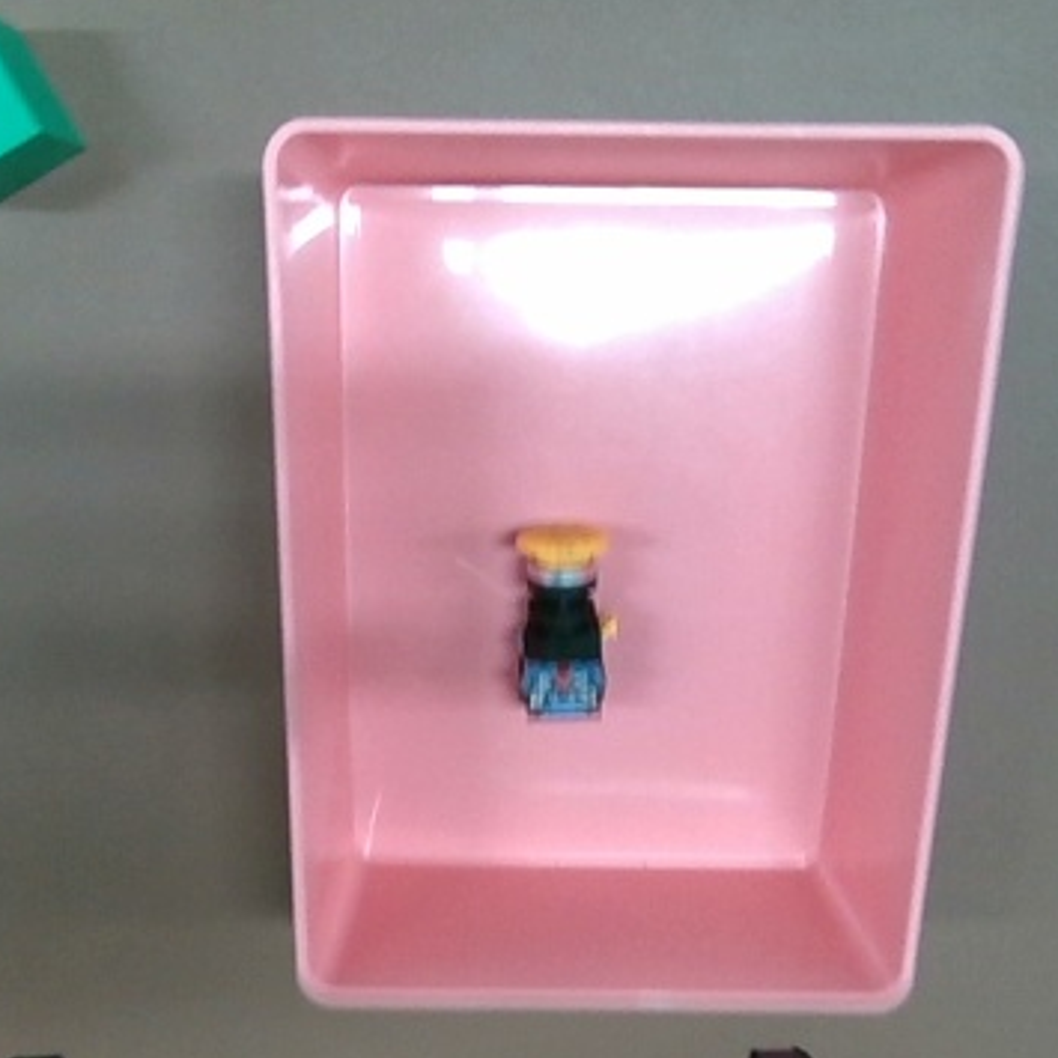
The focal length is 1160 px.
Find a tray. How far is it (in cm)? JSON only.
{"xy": [600, 967], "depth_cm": 47.6}
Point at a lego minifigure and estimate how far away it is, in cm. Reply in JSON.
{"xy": [564, 624], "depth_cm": 48.3}
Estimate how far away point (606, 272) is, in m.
0.463
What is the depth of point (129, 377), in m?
0.482
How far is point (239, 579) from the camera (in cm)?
50.8
